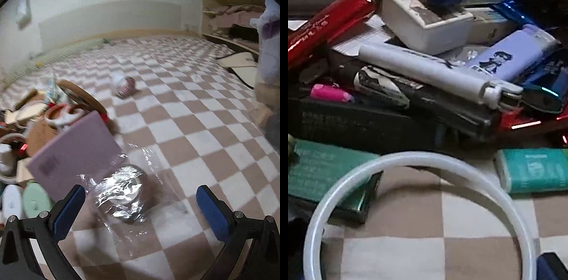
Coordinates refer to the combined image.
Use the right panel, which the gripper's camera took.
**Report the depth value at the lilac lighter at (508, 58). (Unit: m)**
Somewhere near 0.155 m.

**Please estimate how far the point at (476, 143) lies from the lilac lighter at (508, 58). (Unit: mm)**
approx 47 mm

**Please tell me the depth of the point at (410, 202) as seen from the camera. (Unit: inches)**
Close to 5.1 in.

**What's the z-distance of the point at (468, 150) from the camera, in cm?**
14.8 cm.

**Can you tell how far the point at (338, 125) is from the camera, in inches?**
5.5 in.

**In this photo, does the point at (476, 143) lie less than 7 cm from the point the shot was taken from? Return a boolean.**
False

